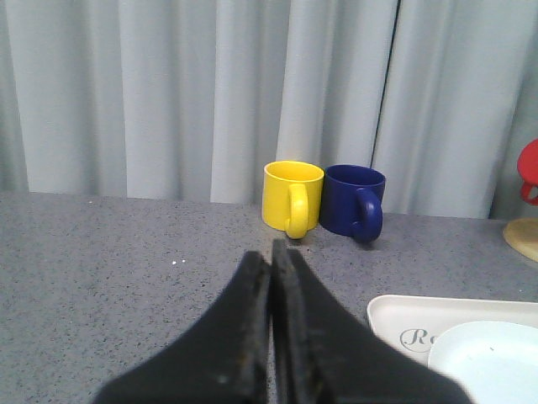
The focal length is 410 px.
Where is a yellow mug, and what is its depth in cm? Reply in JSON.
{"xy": [292, 183], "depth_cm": 57.2}
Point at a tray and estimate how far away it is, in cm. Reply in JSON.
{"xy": [408, 321], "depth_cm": 42.9}
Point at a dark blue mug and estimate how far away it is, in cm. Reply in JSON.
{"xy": [354, 188], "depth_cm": 56.9}
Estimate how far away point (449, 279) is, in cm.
51.4
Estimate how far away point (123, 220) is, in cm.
60.2
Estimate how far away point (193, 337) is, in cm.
7.3
